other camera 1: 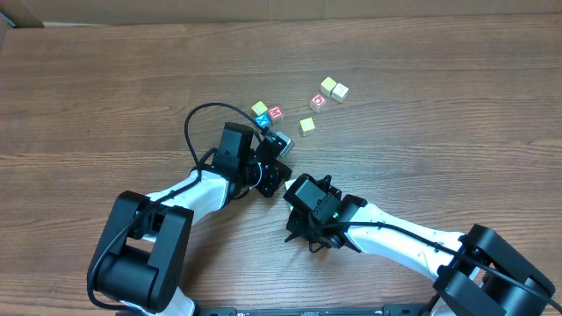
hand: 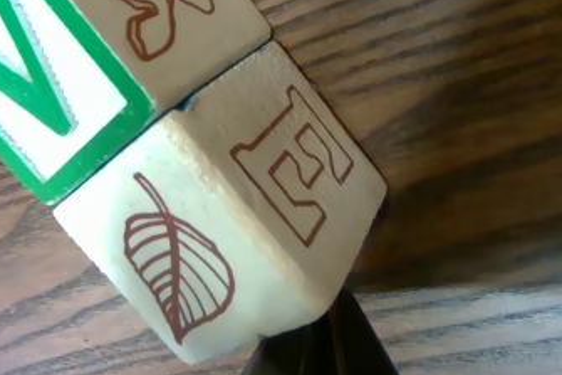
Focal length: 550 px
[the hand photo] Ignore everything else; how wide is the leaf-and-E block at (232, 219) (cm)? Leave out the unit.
4.0
